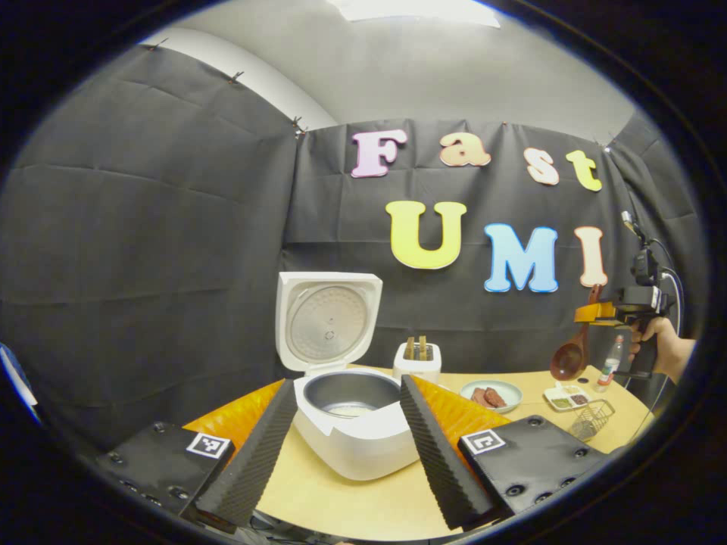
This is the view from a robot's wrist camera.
The range from the camera to the point at (426, 171) is 1099 mm.
The range from the camera to the point at (250, 418) is 88 mm.
The range from the camera to the point at (151, 318) is 513 mm.
The range from the camera to the point at (292, 147) is 1243 mm.
The range from the camera to the point at (208, 211) is 741 mm.
The range from the camera to the point at (159, 323) is 541 mm.
